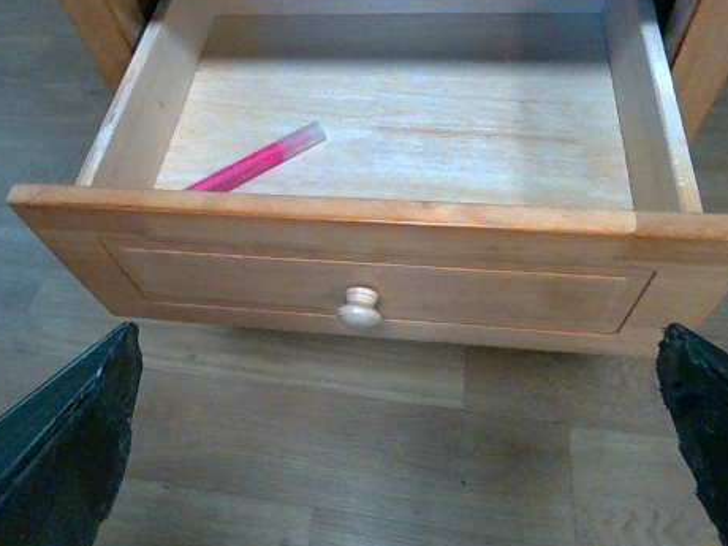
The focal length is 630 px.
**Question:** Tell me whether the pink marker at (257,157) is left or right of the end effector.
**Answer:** Left

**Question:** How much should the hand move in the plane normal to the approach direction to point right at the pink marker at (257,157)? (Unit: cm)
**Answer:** Left by 6.4cm and down by 13.0cm

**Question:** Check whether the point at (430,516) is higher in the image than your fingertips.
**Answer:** No

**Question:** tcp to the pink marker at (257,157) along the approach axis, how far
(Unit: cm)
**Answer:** Around 32.5cm

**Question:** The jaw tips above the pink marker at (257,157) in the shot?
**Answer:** No

